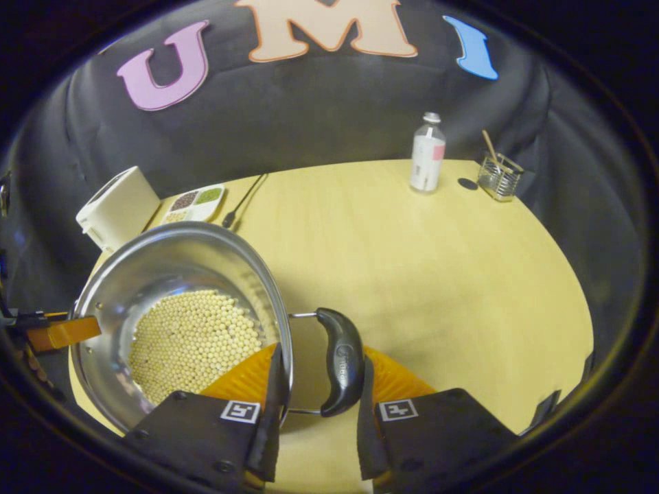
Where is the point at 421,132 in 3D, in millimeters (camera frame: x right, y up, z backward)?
(176, 244, -337)

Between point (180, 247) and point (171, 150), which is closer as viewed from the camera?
point (180, 247)

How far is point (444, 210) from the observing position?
389 millimetres

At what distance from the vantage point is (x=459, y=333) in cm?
22.7

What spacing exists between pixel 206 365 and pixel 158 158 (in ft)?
1.885

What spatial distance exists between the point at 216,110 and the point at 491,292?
66.5cm

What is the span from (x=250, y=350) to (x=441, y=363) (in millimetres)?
214

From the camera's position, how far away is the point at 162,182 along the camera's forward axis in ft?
1.537

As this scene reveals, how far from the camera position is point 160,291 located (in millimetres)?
208

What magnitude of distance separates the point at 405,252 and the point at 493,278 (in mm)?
160

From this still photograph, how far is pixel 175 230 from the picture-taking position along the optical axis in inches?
6.95

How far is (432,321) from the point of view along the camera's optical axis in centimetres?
24.6

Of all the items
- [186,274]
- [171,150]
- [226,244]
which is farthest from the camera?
[171,150]

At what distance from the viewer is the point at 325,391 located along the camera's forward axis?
0.629ft

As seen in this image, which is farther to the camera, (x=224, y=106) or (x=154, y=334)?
(x=224, y=106)

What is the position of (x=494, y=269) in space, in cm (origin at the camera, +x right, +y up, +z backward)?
(27.5, -3.9, -28.8)

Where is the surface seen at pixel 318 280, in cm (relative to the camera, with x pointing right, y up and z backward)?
(-1.5, -5.4, -30.7)

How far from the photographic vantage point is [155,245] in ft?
0.592

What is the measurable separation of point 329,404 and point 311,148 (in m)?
0.551

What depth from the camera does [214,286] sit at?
21.4 centimetres

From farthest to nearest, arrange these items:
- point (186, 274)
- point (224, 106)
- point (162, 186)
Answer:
point (162, 186) > point (224, 106) > point (186, 274)

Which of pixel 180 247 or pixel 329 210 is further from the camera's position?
pixel 329 210

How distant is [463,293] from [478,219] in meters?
0.198
